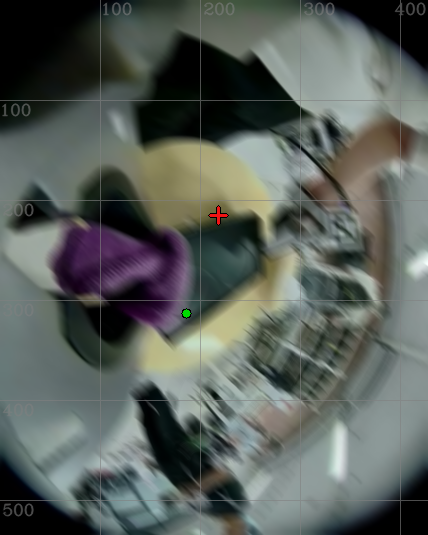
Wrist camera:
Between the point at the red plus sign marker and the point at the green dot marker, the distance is 0.206 m.
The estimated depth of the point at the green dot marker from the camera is 0.191 m.
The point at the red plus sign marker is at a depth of 0.262 m.
